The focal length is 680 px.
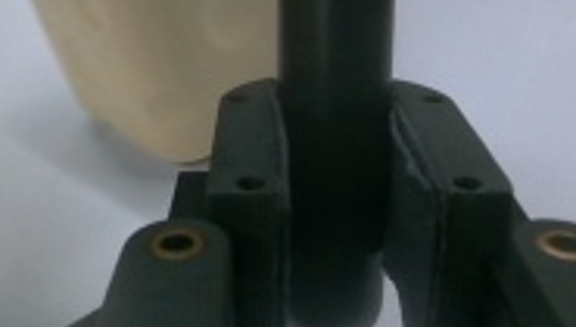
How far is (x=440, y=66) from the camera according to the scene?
291 mm

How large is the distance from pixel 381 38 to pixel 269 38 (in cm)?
18.3

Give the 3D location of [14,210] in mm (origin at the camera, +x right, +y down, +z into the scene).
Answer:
(-109, 18, 269)

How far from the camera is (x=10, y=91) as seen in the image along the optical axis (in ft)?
1.060

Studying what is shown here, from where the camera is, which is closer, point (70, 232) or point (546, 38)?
point (70, 232)

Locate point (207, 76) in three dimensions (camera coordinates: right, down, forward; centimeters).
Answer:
(-2.9, -3.2, 24.1)

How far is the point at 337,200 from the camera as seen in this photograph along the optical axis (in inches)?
3.34

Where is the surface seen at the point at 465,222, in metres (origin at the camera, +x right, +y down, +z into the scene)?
(0.018, 0.006, 0.072)

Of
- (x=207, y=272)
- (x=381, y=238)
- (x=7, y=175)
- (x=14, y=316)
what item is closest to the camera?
(x=207, y=272)

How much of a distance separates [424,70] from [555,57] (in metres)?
0.054

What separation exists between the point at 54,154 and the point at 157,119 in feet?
0.223

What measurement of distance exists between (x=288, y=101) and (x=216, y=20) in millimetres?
157

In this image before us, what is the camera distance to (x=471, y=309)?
77mm

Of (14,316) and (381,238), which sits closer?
(381,238)

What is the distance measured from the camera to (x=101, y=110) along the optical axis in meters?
0.276

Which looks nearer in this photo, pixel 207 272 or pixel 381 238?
pixel 207 272

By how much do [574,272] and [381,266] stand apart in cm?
3.0

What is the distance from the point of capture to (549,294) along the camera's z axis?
0.063 m

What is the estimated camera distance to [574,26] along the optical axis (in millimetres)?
297

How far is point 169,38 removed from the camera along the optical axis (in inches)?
8.73

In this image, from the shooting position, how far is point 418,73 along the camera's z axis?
291mm

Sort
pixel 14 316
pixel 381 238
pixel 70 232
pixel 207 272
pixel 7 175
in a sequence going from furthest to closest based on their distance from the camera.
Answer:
pixel 7 175, pixel 70 232, pixel 14 316, pixel 381 238, pixel 207 272
